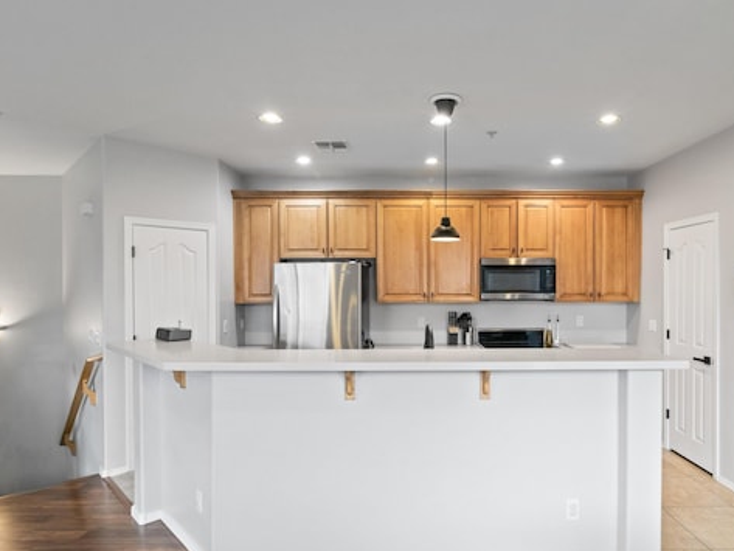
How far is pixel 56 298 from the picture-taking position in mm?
5805

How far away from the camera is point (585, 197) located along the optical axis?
5.11 meters

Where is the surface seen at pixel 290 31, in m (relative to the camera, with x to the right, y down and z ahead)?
(-0.35, -1.15, 2.49)

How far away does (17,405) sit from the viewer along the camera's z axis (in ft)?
18.9

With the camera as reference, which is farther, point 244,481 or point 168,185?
point 168,185

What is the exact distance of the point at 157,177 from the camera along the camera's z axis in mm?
4597

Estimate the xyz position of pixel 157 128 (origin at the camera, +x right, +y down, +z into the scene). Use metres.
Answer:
(-1.57, -1.11, 4.05)

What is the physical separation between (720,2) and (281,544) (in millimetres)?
3267

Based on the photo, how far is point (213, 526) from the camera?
2710 millimetres

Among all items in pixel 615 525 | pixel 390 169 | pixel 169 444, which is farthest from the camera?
pixel 390 169

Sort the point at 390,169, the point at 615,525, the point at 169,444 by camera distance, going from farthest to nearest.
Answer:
the point at 390,169 > the point at 169,444 > the point at 615,525

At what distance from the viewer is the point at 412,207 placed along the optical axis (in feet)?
17.2

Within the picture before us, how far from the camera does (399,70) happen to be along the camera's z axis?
286 cm

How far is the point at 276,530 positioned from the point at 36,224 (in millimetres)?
4745

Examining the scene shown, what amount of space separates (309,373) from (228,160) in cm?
296

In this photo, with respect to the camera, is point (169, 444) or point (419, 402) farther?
point (169, 444)

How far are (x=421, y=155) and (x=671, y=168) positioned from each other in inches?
90.7

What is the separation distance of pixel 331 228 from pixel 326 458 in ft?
9.73

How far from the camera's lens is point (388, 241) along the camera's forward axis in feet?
17.2

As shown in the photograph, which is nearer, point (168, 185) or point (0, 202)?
point (168, 185)

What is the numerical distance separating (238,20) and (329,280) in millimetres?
2793

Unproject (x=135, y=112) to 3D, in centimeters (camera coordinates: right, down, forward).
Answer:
(-158, -112, 371)

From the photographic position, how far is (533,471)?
258cm
